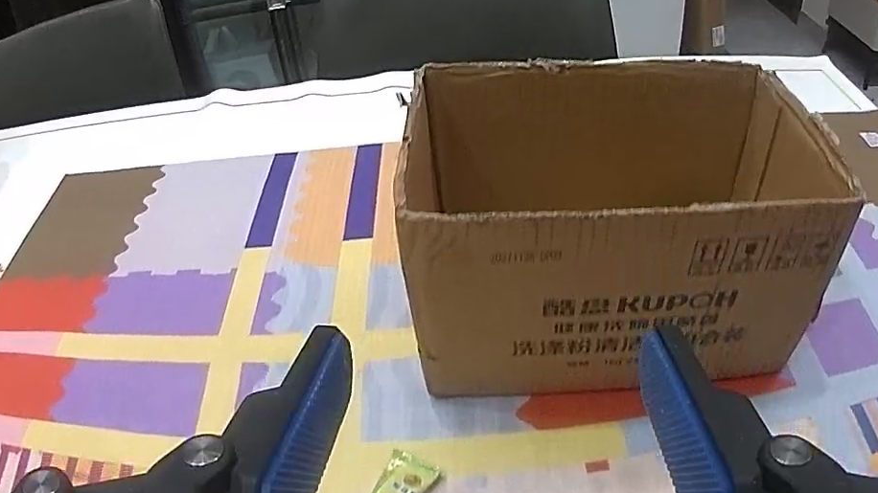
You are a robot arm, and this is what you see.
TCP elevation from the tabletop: 0.21 meters.
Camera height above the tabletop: 0.32 meters.
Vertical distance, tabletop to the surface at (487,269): 0.12 meters.
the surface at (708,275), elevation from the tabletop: 0.11 meters.
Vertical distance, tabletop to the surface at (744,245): 0.13 meters.
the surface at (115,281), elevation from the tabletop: 0.00 meters.
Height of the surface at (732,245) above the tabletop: 0.13 meters.
